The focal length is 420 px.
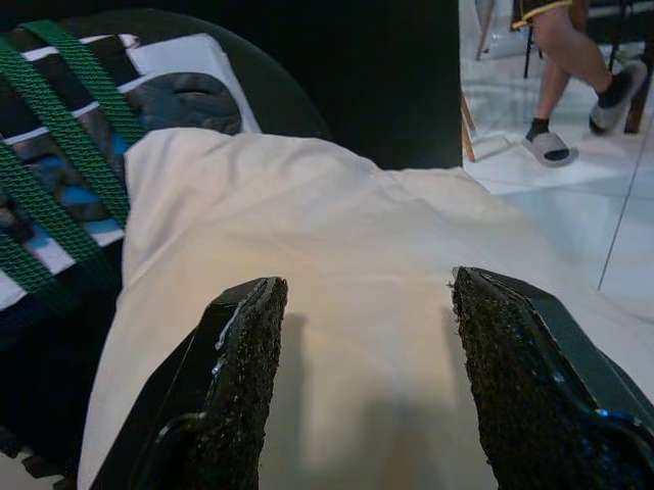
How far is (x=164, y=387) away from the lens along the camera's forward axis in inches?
2.68

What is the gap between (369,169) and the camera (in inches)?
10.53

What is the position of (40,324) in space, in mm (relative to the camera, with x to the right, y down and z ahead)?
(-194, 52, 271)

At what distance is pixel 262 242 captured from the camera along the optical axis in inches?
8.00

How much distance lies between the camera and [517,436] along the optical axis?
7.4 centimetres

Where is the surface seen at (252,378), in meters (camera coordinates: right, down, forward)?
(-0.016, 0.026, 0.081)

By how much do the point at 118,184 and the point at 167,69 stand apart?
0.305ft

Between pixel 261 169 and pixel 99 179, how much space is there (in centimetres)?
11.1

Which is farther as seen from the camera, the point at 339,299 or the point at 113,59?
the point at 113,59

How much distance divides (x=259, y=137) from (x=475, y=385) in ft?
0.75

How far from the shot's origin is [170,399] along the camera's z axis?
0.211 ft

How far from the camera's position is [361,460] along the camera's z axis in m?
0.11

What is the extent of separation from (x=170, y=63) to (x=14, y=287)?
0.18m

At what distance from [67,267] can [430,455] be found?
25.7cm

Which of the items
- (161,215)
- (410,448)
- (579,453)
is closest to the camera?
(579,453)

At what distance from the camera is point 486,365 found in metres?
0.09

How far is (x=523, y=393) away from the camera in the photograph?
0.07 m

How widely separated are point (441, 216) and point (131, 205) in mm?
195

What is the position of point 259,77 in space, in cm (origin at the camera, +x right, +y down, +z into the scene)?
(-6.2, -14.3, 34.8)

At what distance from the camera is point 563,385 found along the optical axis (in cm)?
6.3

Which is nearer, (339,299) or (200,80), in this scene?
(339,299)

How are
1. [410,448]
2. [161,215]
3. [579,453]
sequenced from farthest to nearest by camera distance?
[161,215] > [410,448] > [579,453]

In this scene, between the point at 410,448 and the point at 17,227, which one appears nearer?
the point at 410,448
